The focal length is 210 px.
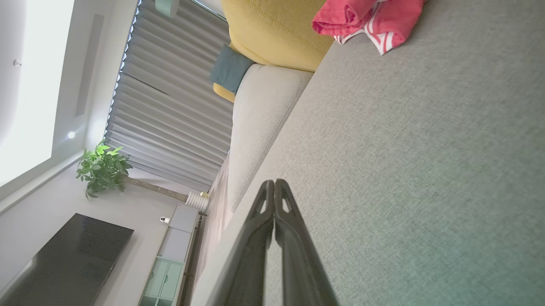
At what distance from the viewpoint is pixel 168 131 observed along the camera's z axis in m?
3.737

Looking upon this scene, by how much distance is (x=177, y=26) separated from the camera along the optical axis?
3.097 meters

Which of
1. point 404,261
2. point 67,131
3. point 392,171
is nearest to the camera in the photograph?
point 404,261

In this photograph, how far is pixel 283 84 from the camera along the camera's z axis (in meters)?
0.704

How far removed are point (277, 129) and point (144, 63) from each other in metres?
3.662

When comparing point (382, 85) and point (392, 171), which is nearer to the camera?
point (392, 171)

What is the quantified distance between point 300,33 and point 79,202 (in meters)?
3.609

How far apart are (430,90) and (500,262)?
0.122 meters

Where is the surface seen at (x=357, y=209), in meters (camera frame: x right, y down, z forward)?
(0.071, 0.034, 0.177)

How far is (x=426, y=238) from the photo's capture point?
12.8 cm

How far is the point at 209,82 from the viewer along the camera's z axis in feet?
11.476

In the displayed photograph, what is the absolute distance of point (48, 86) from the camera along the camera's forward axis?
2.416m

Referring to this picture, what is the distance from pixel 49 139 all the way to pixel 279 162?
3.922 meters

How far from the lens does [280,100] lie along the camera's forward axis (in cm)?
65.6

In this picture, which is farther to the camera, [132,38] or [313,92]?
[132,38]

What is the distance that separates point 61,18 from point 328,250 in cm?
358.6

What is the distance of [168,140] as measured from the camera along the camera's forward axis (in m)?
3.803

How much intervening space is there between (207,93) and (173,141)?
1.077 meters

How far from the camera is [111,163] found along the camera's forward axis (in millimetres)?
3064

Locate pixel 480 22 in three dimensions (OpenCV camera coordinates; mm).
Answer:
(147, -105, 139)

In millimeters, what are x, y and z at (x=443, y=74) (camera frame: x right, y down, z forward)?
(127, -71, 151)

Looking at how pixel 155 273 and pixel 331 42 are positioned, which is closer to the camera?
pixel 331 42

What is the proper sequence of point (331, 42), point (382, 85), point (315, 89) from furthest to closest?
point (331, 42) → point (315, 89) → point (382, 85)
